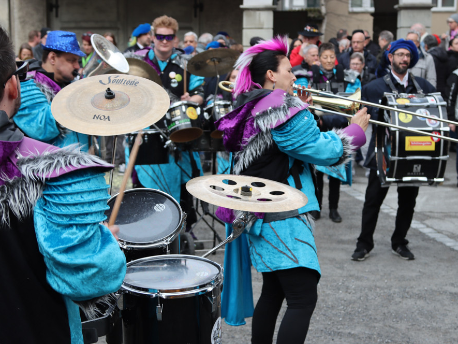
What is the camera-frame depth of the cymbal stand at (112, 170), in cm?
264.5
